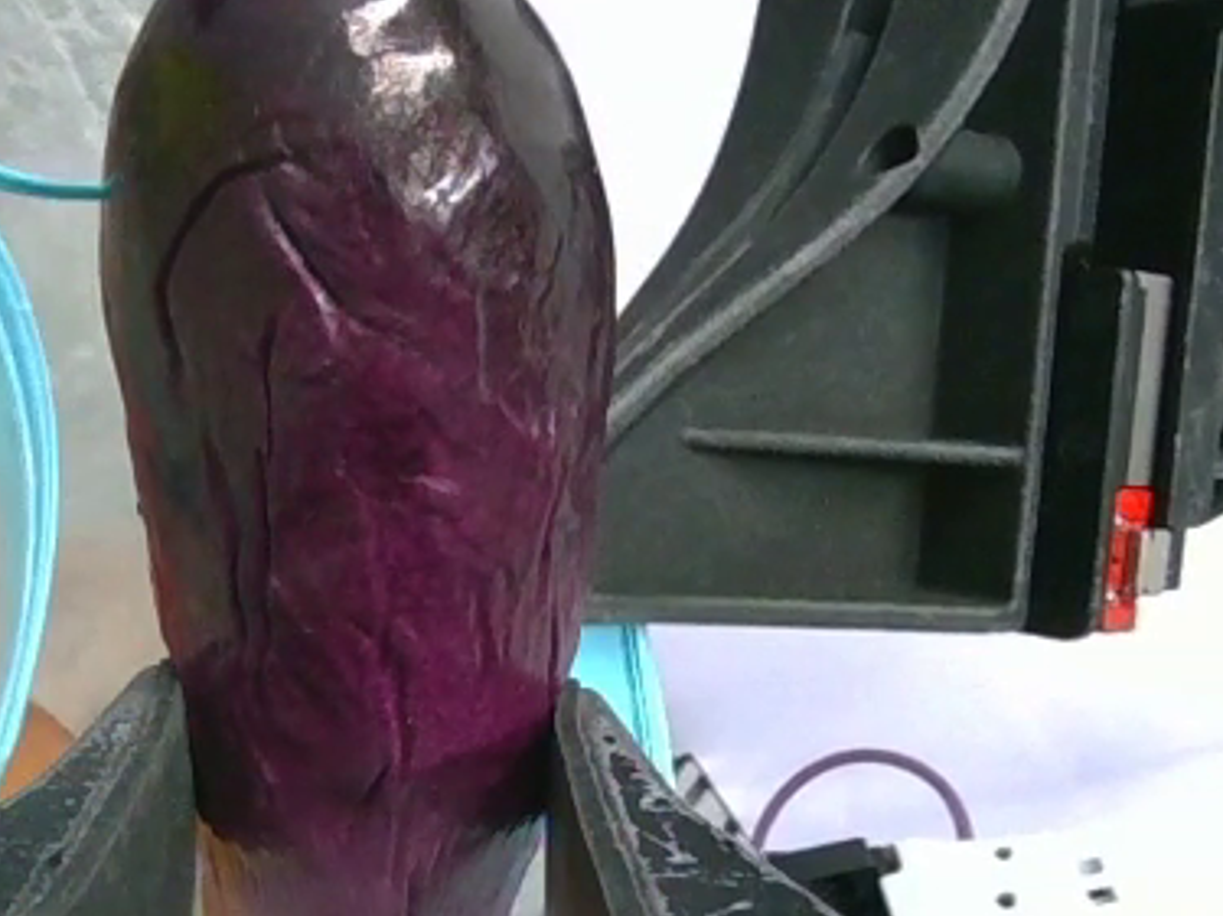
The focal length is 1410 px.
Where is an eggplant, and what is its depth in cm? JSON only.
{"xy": [360, 226], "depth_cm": 10.7}
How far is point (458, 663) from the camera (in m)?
0.126
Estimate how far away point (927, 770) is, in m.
0.747
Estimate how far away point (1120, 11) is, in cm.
19.1
